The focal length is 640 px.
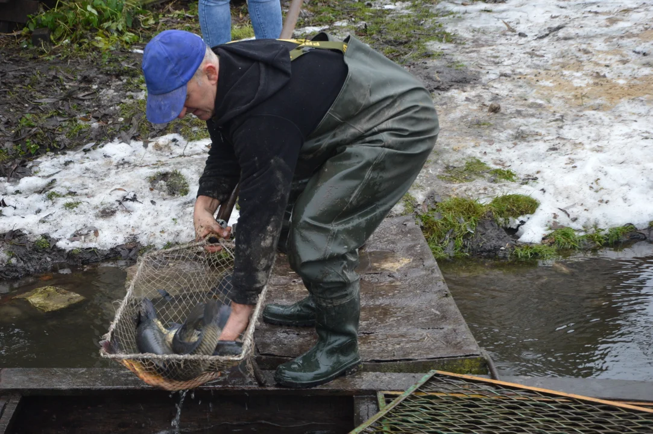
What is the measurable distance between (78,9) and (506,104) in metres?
5.32

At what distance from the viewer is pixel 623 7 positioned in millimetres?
8312

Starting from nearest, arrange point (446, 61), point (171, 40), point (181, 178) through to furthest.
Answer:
point (171, 40)
point (181, 178)
point (446, 61)

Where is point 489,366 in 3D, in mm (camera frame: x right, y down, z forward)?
(772, 711, 3033)

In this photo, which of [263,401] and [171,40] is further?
[263,401]

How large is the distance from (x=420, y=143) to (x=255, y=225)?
33.5 inches

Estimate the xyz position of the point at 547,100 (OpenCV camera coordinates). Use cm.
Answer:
(227, -119, 655)

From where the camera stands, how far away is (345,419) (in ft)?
10.1

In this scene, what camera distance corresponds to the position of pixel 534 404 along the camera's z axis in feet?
8.95

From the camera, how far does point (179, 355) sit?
251cm

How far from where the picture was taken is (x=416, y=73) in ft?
23.4

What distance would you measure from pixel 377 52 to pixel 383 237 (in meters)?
1.64

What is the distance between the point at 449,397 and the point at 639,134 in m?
4.03

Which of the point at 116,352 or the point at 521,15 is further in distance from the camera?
the point at 521,15

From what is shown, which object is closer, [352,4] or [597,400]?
[597,400]

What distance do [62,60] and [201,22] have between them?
3.48 meters

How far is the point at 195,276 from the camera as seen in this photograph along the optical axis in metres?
4.04

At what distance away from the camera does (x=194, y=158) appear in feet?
19.3

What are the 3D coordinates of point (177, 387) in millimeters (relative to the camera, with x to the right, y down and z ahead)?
(-633, 727, 2719)

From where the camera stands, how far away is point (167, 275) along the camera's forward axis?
13.1 feet

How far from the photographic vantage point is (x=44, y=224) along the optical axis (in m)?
5.14

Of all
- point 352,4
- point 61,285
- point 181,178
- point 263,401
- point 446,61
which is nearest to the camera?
point 263,401

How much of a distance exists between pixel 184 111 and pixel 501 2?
7618 millimetres
